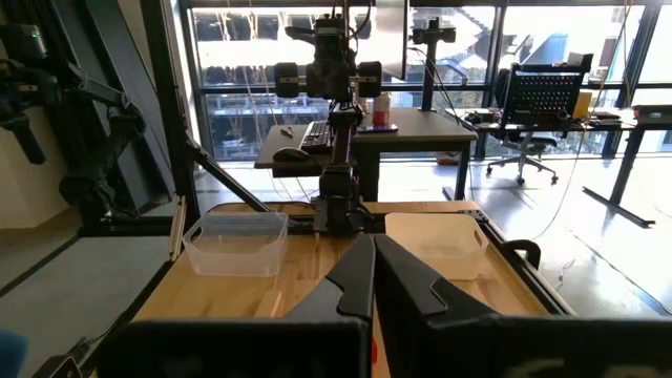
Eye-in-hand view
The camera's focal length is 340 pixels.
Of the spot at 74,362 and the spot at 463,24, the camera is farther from the spot at 463,24.
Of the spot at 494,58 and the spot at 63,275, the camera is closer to the spot at 63,275.
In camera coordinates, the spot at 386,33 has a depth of 4.2 feet.
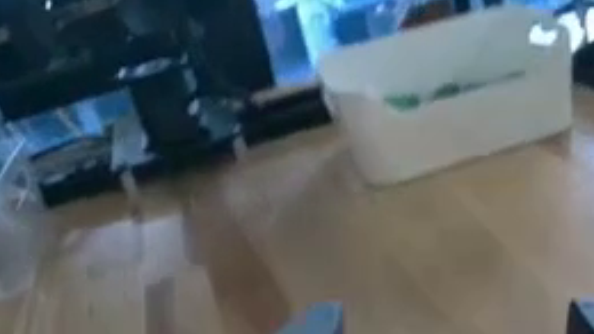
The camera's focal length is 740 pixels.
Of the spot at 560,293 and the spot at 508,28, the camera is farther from the spot at 508,28.
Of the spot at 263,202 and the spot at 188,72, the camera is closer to the spot at 263,202.
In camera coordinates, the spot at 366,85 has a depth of 2.2 feet.
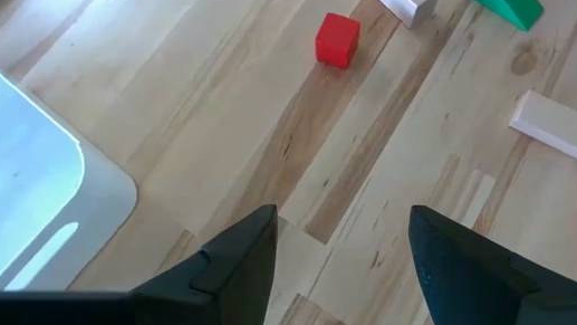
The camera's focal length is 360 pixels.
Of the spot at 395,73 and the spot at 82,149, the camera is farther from the spot at 395,73.
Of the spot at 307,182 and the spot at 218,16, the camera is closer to the spot at 307,182.
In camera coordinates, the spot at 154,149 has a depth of 1.0 feet.
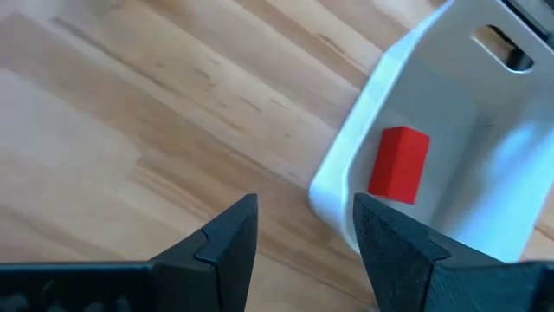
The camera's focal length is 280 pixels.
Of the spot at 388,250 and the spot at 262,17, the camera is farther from the spot at 262,17.
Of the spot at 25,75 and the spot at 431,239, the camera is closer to the spot at 431,239.
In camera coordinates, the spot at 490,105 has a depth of 0.9 feet.
